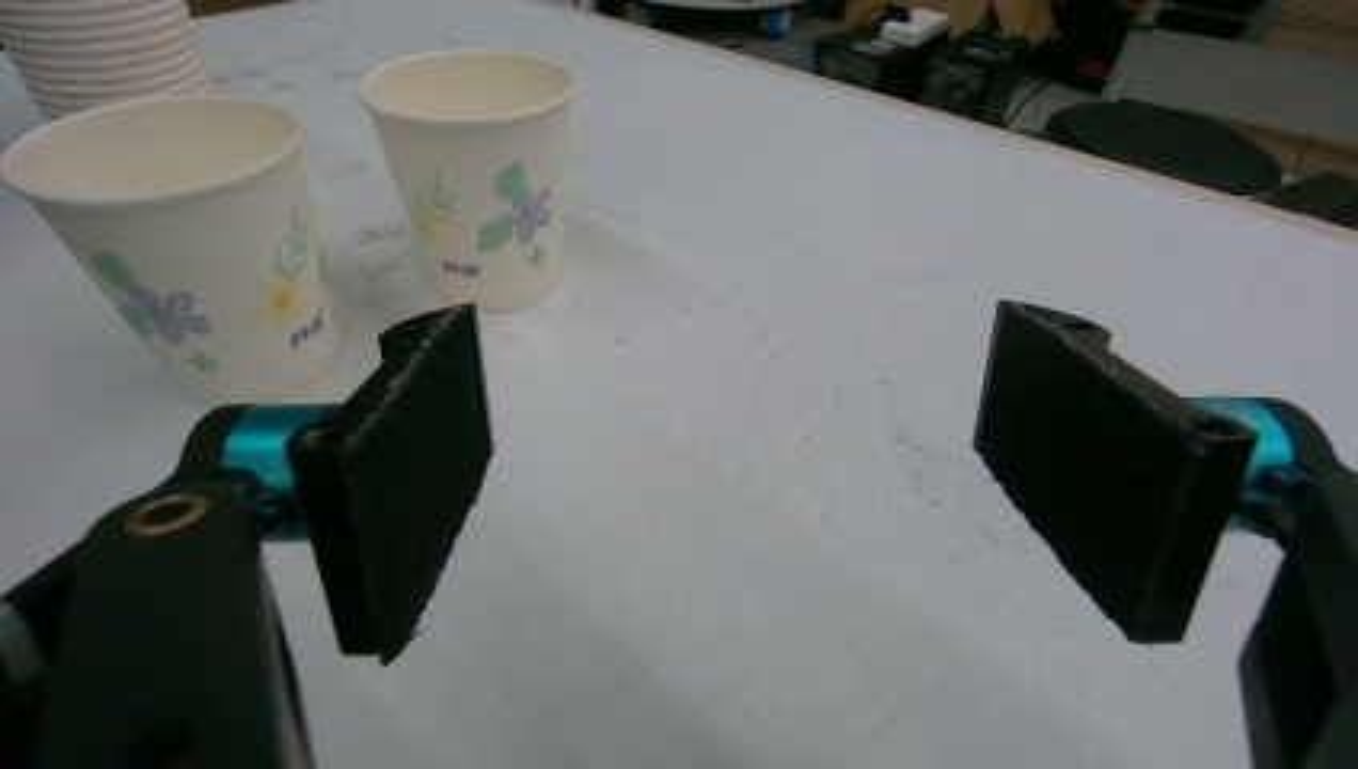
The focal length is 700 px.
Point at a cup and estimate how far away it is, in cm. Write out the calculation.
Position in the image: (488, 251)
Edges: (394, 174), (563, 183)
Span in the image = √((563 - 394)² + (183 - 174)²) = 169 px
Actual span ≈ 5.8 cm
Depth = focal length × actual span / span in the image = 700 × 5.8 / 169 = 24.0 cm
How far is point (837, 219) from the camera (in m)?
0.346
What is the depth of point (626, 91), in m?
0.469
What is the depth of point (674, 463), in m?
0.221
